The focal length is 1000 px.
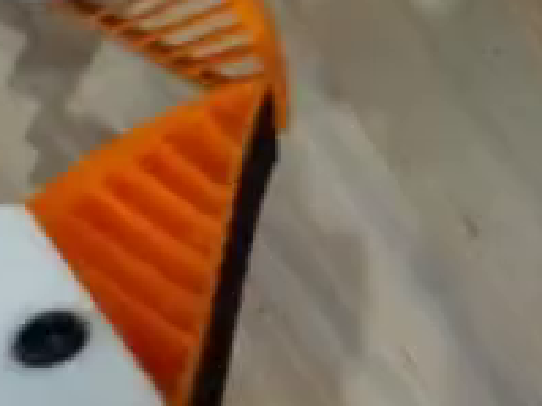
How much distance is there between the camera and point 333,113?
46.4 cm

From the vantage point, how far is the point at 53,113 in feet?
1.594

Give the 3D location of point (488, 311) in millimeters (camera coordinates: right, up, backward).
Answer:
(106, -54, -487)

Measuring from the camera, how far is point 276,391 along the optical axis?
51.9cm

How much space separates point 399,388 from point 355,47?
174 millimetres

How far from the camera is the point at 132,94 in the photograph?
476mm

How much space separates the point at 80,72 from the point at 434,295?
7.76 inches

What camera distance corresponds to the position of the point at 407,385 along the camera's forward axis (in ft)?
1.664

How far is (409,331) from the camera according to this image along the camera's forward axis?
1.629 feet

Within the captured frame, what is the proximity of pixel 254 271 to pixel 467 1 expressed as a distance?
16.6 centimetres

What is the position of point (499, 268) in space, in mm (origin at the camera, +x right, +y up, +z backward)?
(110, -32, -478)

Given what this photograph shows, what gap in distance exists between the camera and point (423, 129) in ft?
1.508

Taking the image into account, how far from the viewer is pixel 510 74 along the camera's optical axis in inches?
17.47

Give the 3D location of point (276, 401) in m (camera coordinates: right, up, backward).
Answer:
(0.005, -0.098, -0.521)

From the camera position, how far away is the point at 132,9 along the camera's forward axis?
296 mm
